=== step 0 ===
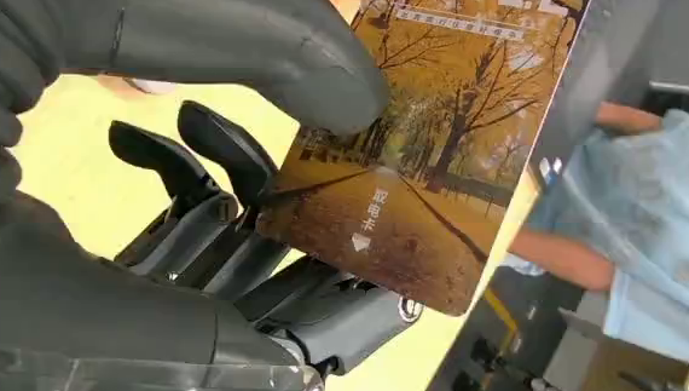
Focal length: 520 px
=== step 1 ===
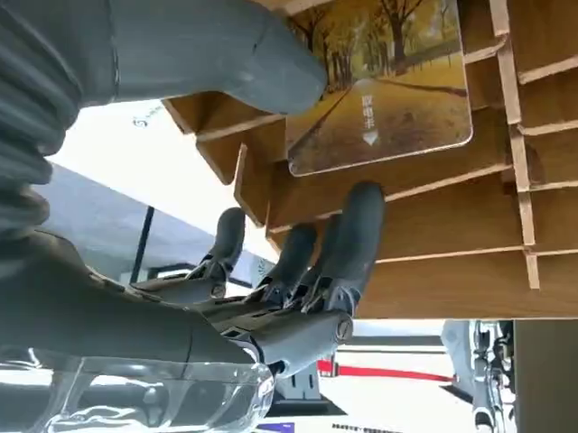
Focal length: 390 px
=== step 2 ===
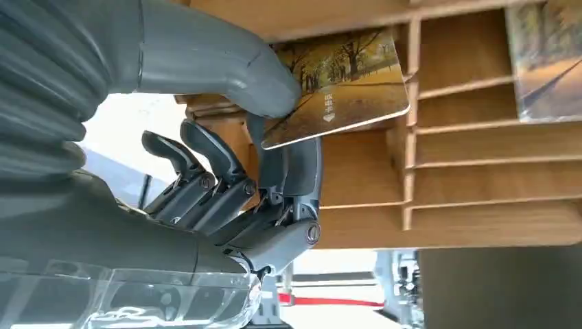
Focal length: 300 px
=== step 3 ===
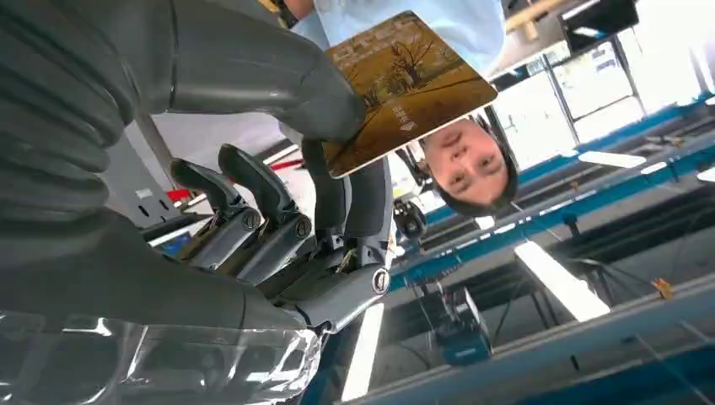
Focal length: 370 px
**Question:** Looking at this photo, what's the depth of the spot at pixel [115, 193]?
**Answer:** 1.23m

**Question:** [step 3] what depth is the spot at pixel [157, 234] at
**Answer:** 1.24m

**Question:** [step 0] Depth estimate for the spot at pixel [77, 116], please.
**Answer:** 0.27m

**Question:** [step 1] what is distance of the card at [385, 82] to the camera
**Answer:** 0.11m

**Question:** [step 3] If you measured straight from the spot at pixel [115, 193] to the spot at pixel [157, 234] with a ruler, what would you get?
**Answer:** 0.20m

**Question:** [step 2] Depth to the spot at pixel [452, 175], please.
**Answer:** 0.15m

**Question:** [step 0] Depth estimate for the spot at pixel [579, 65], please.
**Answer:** 0.61m

